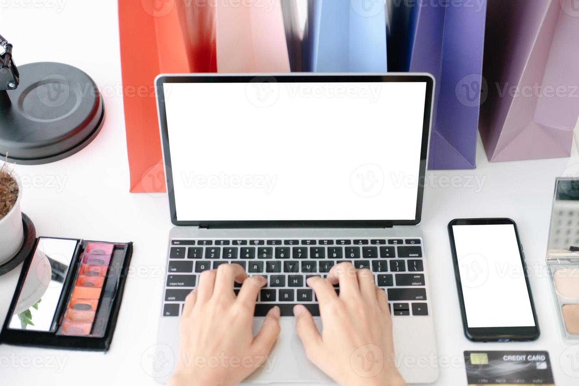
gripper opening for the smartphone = 7.5 cm
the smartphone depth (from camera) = 87.0 cm
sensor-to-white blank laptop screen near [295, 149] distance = 88.0 cm
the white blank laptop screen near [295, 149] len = 26.5 cm
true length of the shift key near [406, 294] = 3.9 cm
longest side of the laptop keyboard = 27.6 cm
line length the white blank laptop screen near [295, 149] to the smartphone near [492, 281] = 25.0 cm
